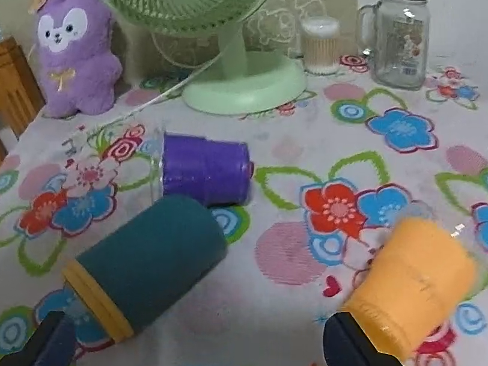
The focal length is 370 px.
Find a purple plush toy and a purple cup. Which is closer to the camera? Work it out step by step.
Purple plush toy: at (76, 48), depth ≈ 46.4 cm
Purple cup: at (205, 171), depth ≈ 29.2 cm
Compare the depths: 29.2 < 46.4
Closer: purple cup
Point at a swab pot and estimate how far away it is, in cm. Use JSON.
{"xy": [320, 46], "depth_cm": 45.7}
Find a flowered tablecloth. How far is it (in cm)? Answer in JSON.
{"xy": [382, 180], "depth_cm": 31.3}
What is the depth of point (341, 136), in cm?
37.1
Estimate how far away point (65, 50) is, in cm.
46.4
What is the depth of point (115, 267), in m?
0.232
